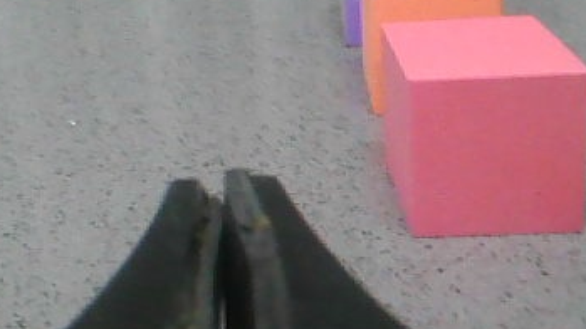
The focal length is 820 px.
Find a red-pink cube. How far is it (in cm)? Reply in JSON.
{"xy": [489, 94], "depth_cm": 27.6}
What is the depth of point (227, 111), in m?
0.410
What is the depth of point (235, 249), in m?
0.101
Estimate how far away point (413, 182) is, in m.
0.289
